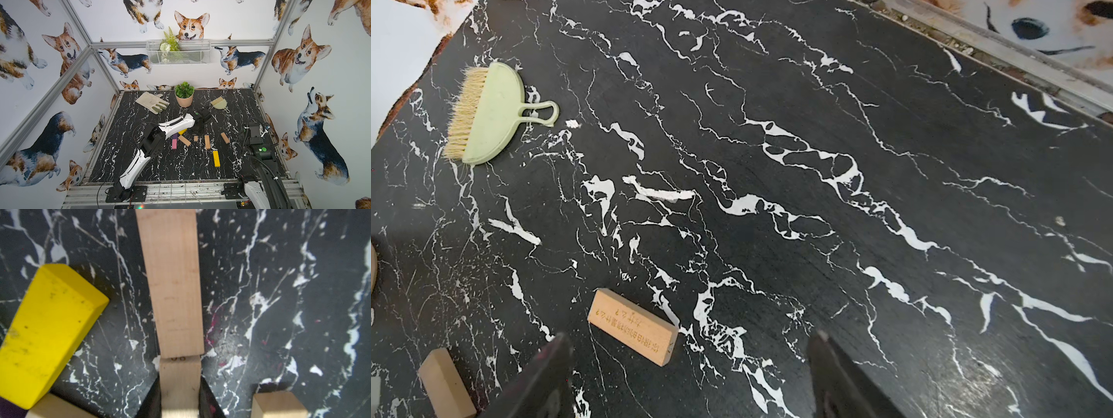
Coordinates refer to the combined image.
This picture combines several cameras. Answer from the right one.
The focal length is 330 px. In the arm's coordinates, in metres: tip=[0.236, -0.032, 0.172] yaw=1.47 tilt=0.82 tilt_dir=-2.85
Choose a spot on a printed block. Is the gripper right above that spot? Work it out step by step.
Printed block: pixel (633, 327)
Where the gripper would land: (779, 298)
Error right in the image ≈ -0.112 m
Error up in the image ≈ -0.023 m
Image right, in the arm's axes = (cos(yaw), sin(yaw)) = (cos(1.47), sin(1.47)) = (0.101, 0.995)
Image up, in the arm's axes = (-sin(yaw), cos(yaw)) = (-0.995, 0.101)
Move = error right · image right + error up · image up = -0.112 · (0.101, 0.995) + (-0.023) · (-0.995, 0.101) = (0.012, -0.114) m
New position = tip + move = (0.236, -0.032) + (0.012, -0.114) = (0.248, -0.146) m
Length of the move = √(0.012² + (-0.114)²) = 0.115 m
Lined up (within 0.02 m)? 0.115 ≥ 0.02, so no
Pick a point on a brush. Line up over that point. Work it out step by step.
Brush: pixel (490, 113)
Where the gripper would land: (779, 298)
Error right in the image ≈ -0.318 m
Error up in the image ≈ 0.176 m
Image right, in the arm's axes = (cos(yaw), sin(yaw)) = (cos(1.47), sin(1.47)) = (0.101, 0.995)
Image up, in the arm's axes = (-sin(yaw), cos(yaw)) = (-0.995, 0.101)
Move = error right · image right + error up · image up = -0.318 · (0.101, 0.995) + 0.176 · (-0.995, 0.101) = (-0.207, -0.299) m
New position = tip + move = (0.236, -0.032) + (-0.207, -0.299) = (0.029, -0.331) m
Length of the move = √((-0.207)² + (-0.299)²) = 0.364 m
Lined up already (within 0.02 m)? 0.364 ≥ 0.02, so no
